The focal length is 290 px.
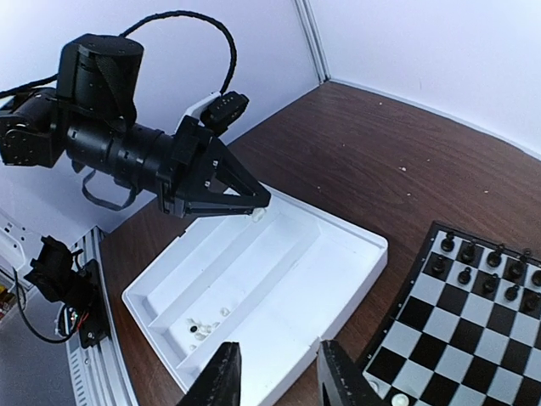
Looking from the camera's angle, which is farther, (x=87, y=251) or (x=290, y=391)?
(x=87, y=251)

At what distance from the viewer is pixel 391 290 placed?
30.8 centimetres

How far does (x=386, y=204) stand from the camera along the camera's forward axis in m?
0.393

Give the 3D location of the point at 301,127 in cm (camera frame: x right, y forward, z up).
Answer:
(6.6, 59.4, 15.9)

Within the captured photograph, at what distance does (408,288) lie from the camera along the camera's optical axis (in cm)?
28.7

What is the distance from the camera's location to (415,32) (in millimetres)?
436

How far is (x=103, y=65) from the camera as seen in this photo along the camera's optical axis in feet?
0.581

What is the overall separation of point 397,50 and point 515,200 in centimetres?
38.0

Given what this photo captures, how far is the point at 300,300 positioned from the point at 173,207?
18.9cm

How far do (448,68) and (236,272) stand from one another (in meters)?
0.517

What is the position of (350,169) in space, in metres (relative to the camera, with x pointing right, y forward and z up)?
(0.133, 0.466, 0.056)

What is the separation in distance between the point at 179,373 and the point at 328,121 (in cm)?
52.3

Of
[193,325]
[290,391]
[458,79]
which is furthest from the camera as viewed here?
[458,79]

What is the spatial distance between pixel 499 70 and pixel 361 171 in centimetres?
30.9

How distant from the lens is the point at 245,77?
2.144 feet

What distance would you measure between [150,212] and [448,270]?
0.545 m

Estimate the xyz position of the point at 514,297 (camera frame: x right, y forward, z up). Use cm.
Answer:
(26.3, 22.2, -10.4)

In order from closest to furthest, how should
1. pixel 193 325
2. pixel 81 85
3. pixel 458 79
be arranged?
pixel 81 85, pixel 193 325, pixel 458 79

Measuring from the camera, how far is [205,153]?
0.247 m

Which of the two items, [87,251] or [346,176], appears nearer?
[346,176]

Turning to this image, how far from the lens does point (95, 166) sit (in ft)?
0.777

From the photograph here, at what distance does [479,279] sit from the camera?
0.843 ft

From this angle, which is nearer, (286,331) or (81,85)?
(81,85)
